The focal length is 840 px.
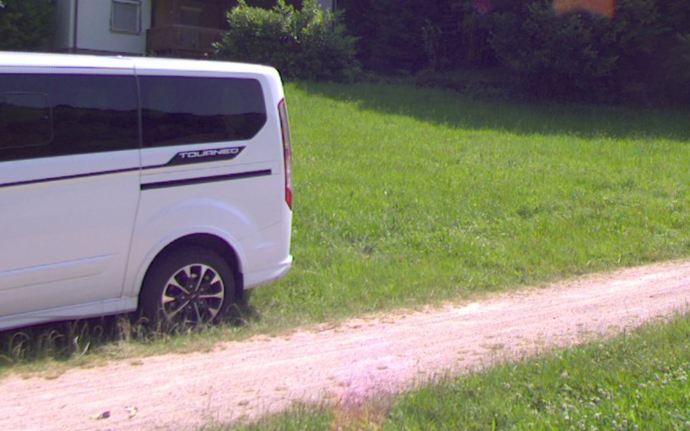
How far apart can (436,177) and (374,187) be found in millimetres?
1626

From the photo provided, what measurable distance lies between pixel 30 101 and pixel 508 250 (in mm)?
5316

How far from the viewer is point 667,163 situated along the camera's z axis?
16734 millimetres

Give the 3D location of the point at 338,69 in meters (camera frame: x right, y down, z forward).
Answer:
(-0.25, -5.87, 34.84)

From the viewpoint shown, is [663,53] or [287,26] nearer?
[663,53]

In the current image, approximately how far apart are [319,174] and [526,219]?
4.45 metres

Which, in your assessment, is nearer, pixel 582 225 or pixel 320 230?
pixel 320 230

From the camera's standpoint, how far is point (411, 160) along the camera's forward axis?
1722 centimetres

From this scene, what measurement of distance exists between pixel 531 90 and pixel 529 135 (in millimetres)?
9548

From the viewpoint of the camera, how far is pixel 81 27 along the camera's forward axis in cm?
3803

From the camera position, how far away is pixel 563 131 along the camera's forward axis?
2514 cm

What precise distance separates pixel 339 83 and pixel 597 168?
61.3 ft

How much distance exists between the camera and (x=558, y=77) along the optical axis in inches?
1209

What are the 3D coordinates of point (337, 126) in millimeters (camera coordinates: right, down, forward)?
(-165, -2230, 21660)

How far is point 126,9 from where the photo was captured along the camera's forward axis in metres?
39.3

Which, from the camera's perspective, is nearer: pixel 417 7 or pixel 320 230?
pixel 320 230

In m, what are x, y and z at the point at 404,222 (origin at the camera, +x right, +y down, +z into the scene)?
(0.74, 0.08, 10.19)

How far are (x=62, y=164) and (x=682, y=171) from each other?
40.6 ft

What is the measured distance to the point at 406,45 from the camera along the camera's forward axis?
41260 mm

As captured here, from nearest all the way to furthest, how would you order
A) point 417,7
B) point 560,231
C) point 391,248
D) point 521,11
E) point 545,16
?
point 391,248
point 560,231
point 545,16
point 521,11
point 417,7

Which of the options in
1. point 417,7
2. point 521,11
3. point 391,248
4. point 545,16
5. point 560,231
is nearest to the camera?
point 391,248

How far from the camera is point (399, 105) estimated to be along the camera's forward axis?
2848 cm

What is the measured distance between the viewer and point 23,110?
556 centimetres
